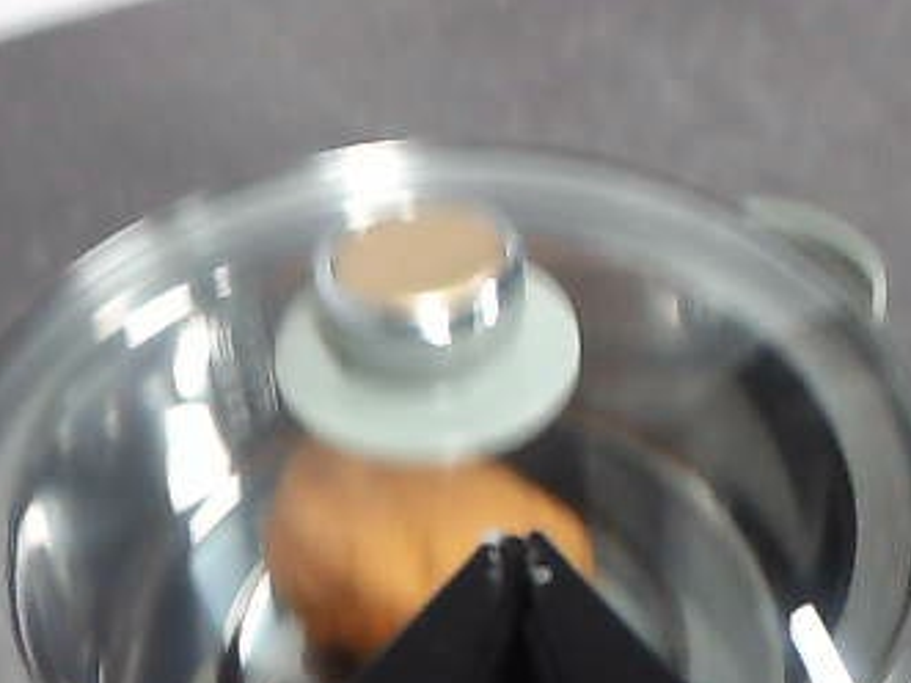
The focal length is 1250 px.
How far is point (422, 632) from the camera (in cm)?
10.5
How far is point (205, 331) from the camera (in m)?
0.364
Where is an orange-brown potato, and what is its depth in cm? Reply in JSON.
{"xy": [400, 538], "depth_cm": 33.2}
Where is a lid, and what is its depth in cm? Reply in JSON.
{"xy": [427, 461], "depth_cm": 27.1}
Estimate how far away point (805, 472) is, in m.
0.353
